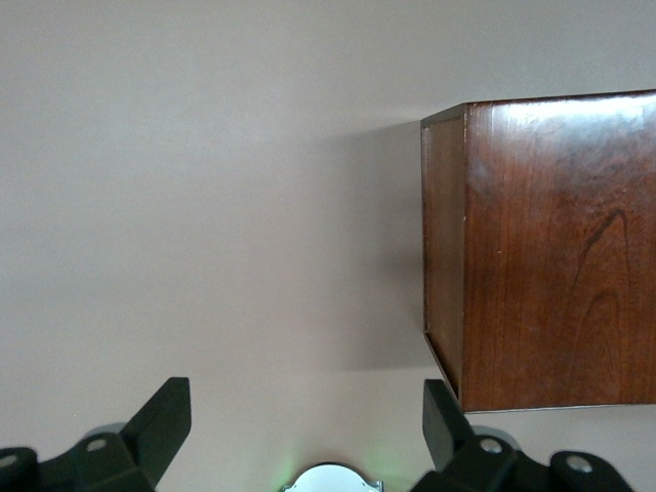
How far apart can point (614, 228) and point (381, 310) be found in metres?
0.348

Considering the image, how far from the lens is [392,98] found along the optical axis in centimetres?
58.3

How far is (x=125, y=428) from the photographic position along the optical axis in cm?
11.6

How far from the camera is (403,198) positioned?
61.5 cm

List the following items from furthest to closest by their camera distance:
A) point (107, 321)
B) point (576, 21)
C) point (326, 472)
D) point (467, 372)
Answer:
point (326, 472), point (107, 321), point (576, 21), point (467, 372)

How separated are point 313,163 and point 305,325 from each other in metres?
0.266

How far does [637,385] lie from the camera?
448mm

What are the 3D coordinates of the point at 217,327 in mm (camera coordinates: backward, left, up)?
(-671, 192, -130)

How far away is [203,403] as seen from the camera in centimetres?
70.4

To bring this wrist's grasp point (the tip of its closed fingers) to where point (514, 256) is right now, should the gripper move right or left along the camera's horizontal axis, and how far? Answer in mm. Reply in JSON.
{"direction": "right", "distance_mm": 202}

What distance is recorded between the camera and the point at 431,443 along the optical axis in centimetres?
13.8

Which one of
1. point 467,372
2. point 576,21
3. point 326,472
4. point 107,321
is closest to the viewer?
point 467,372

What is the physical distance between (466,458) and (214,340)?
627 millimetres

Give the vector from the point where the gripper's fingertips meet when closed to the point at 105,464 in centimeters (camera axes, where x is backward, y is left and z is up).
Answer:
(6.8, 4.5, 1.0)

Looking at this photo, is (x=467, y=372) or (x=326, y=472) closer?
(x=467, y=372)

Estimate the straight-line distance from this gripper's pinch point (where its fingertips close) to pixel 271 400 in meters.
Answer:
0.582

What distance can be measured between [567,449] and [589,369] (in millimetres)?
372

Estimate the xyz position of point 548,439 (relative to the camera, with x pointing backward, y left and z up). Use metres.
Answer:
(-0.705, -0.390, -0.338)

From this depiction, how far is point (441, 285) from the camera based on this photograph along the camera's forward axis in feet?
1.723

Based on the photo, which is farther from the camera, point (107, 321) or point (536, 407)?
point (107, 321)

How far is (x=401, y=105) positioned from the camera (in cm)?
58.4

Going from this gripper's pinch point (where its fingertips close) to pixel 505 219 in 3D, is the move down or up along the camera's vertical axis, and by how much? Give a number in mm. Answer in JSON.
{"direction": "up", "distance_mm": 94}

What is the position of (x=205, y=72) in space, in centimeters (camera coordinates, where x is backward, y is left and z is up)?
(-58.0, 18.5, 26.2)

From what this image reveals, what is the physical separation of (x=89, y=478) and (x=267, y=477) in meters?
0.749

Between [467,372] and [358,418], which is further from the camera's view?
[358,418]

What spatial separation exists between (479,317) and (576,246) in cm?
12.4

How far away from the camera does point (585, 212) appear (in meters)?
0.404
